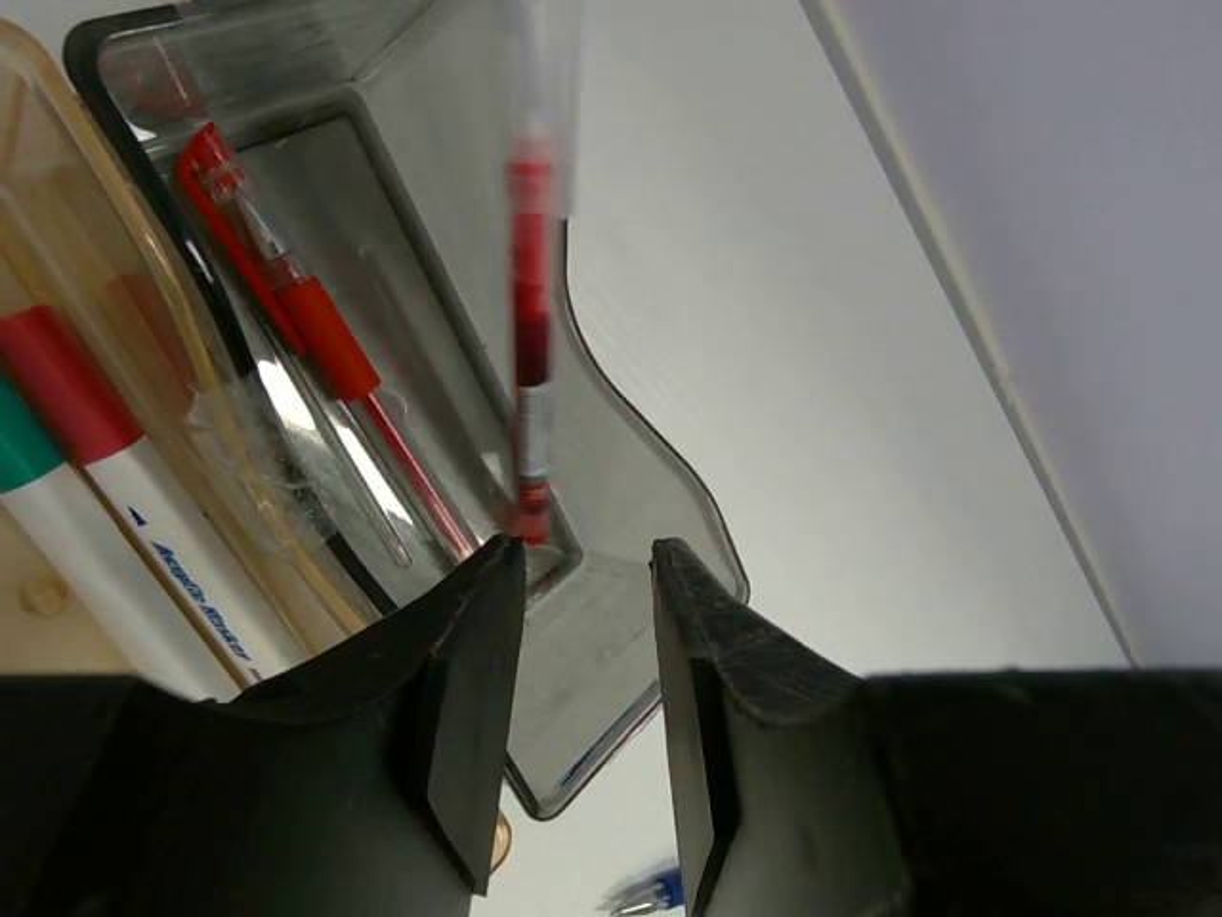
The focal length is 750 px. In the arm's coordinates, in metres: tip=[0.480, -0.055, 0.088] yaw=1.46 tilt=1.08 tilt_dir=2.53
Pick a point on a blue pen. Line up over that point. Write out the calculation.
Blue pen: pixel (663, 889)
Spot straight below the gripper: (422, 530)
Error right in the picture ≈ 0.096 m
Error up in the picture ≈ -0.136 m
Picture right, in the arm's axes = (cos(yaw), sin(yaw)) = (cos(1.46), sin(1.46)) = (0.111, 0.994)
Picture up, in the arm's axes = (-sin(yaw), cos(yaw)) = (-0.994, 0.111)
Move = error right × picture right + error up × picture up = 0.096 × (0.111, 0.994) + (-0.136) × (-0.994, 0.111) = (0.146, 0.080) m
New position = tip + move = (0.480, -0.055) + (0.146, 0.080) = (0.626, 0.025) m
Length of the move = √(0.146² + 0.080²) = 0.166 m
Lined up before moving (within 0.02 m)? 0.166 ≥ 0.02, so no
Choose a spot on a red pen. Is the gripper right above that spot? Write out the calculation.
Red pen: pixel (291, 295)
Spot straight below the gripper: (422, 530)
Error right in the picture ≈ -0.037 m
Error up in the picture ≈ 0.055 m
Picture right, in the arm's axes = (cos(yaw), sin(yaw)) = (cos(1.46), sin(1.46)) = (0.111, 0.994)
Picture up, in the arm's axes = (-sin(yaw), cos(yaw)) = (-0.994, 0.111)
Move = error right × picture right + error up × picture up = -0.037 × (0.111, 0.994) + 0.055 × (-0.994, 0.111) = (-0.059, -0.031) m
New position = tip + move = (0.480, -0.055) + (-0.059, -0.031) = (0.421, -0.086) m
Length of the move = √((-0.059)² + (-0.031)²) = 0.067 m
Lined up (within 0.02 m)? 0.067 ≥ 0.02, so no
